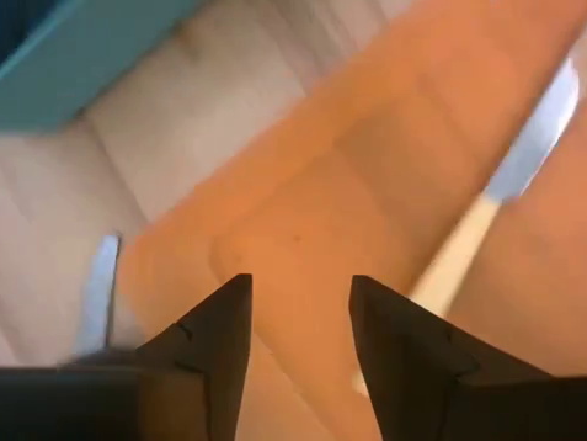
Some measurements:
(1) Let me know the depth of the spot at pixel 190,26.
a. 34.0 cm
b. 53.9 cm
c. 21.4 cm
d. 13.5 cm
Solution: c.
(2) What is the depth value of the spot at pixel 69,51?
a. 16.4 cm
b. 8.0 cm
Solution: a.
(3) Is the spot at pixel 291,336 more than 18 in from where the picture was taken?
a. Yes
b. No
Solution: b.
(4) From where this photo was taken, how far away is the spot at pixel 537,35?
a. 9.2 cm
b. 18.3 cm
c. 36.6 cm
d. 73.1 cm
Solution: b.
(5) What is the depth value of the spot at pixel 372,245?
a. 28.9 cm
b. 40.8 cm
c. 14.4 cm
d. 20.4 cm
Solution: d.
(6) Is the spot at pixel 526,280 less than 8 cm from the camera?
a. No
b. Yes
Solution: a.
